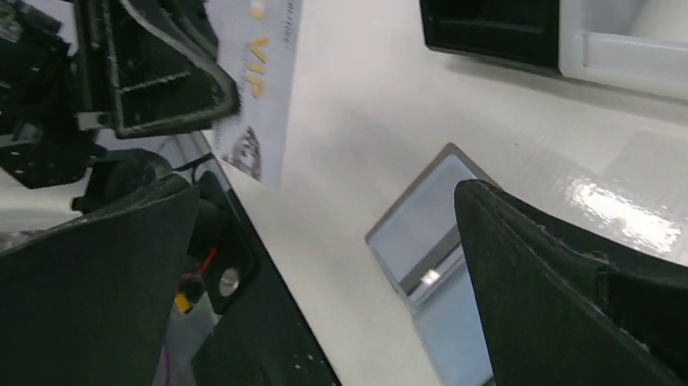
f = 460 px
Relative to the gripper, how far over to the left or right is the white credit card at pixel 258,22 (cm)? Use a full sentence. The side-to-side move that centers the gripper on the white credit card at pixel 258,22 is 2.9 cm left.
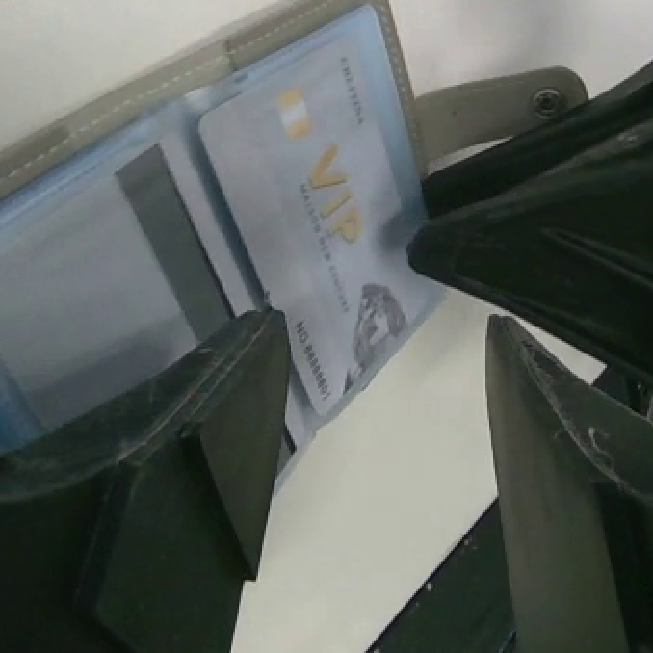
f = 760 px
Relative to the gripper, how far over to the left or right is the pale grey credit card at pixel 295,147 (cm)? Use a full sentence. The side-to-side move that centers the gripper on the pale grey credit card at pixel 295,147 is 2.3 cm left.
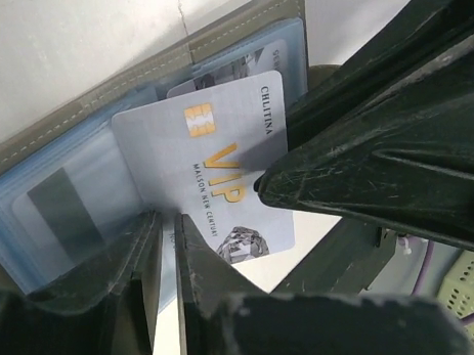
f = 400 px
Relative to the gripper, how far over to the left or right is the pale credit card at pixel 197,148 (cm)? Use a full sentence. The side-to-side move that centers the gripper on the pale credit card at pixel 197,148 is 1.1 cm right.
